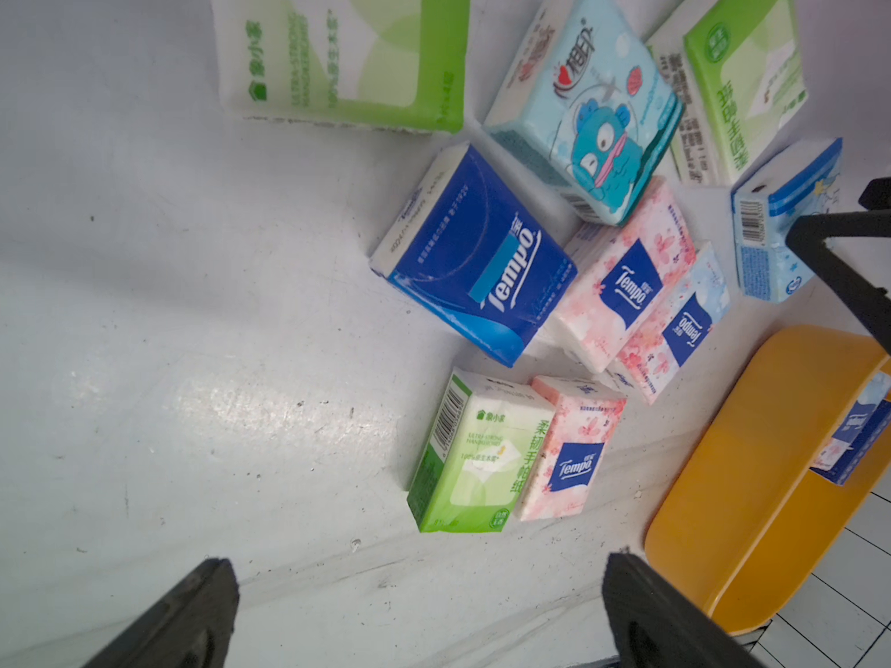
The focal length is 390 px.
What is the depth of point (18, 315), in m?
0.121
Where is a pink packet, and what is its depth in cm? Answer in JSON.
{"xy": [635, 259], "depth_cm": 17.3}
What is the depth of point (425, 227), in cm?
13.5
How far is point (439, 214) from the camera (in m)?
0.135
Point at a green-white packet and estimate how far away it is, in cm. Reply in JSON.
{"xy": [337, 61], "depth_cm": 10.6}
